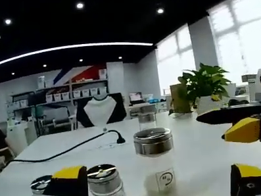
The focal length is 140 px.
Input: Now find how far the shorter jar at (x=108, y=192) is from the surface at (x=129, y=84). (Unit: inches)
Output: ~213.0 inches
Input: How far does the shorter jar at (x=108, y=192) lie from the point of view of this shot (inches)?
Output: ~5.4 inches
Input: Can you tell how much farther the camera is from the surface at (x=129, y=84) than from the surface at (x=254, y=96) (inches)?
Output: ~188.6 inches
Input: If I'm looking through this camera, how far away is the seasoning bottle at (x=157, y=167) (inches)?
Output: ~6.4 inches
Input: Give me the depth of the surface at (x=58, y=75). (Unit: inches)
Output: ~195.9 inches
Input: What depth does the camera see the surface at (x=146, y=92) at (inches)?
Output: ~206.7 inches
